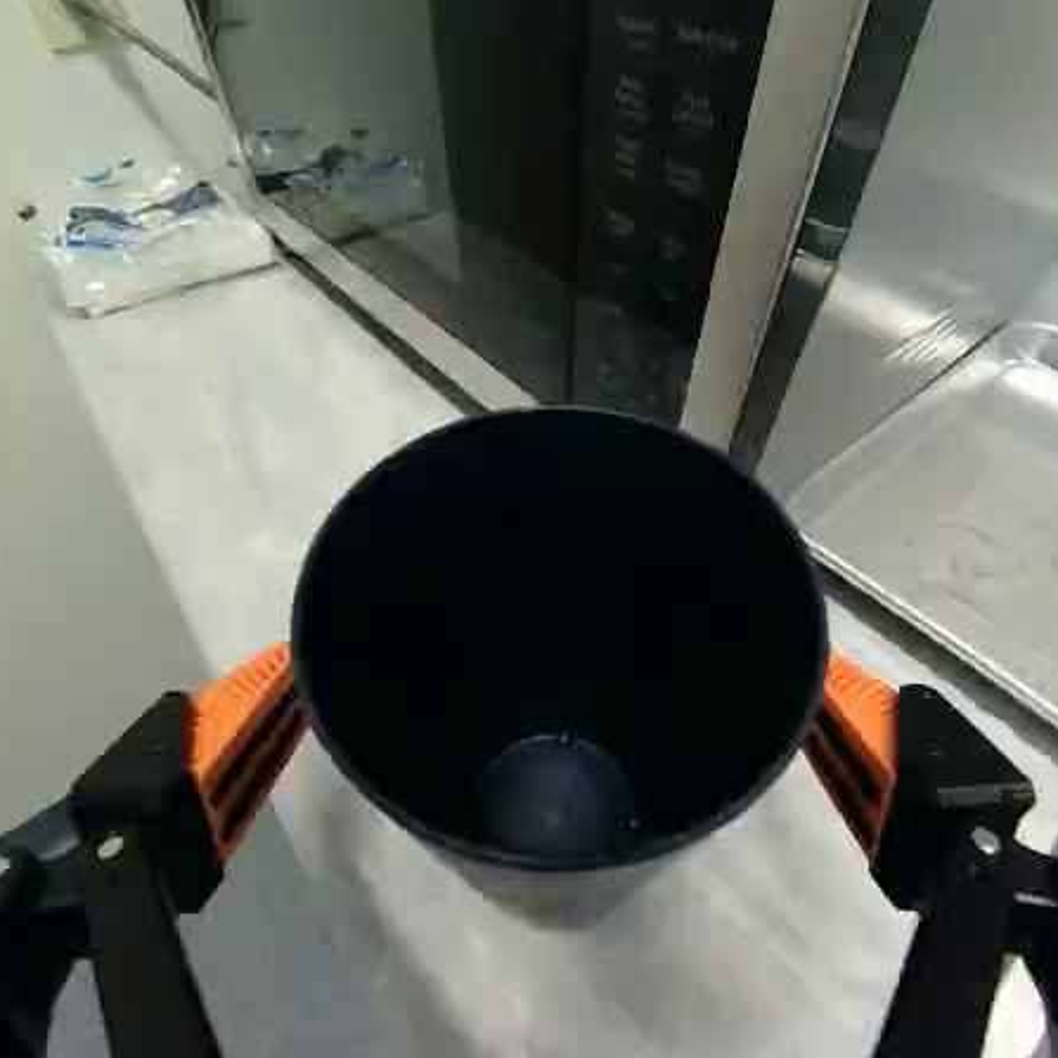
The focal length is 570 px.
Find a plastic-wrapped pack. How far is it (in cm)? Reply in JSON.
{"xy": [138, 230], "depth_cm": 49.6}
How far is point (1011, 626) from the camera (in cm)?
27.1
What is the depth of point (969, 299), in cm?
30.2
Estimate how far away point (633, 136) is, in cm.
17.2
